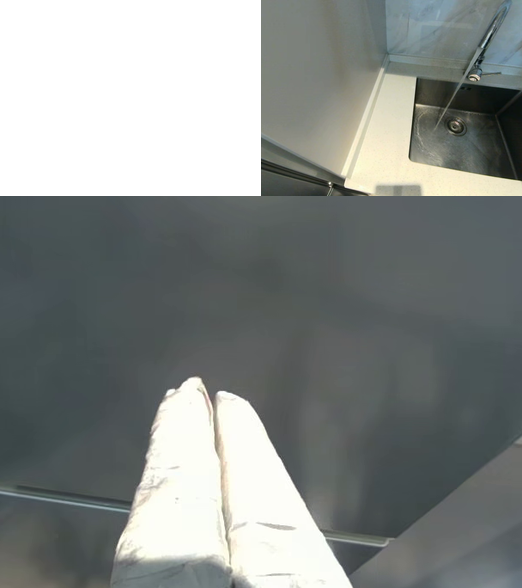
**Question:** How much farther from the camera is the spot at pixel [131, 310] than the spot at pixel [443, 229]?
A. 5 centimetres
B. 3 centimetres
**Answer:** B

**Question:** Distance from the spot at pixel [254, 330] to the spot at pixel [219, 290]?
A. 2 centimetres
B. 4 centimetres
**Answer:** A

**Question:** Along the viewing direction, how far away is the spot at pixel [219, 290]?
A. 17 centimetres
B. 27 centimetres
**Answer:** A

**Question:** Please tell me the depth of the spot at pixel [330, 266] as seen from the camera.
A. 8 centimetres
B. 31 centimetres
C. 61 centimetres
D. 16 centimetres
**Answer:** D

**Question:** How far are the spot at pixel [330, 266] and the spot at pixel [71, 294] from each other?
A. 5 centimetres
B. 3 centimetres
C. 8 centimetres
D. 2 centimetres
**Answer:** C

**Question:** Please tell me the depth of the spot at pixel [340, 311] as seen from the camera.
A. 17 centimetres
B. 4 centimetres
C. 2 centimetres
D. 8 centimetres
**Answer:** A

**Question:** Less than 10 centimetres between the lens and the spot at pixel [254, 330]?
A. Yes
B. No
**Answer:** B

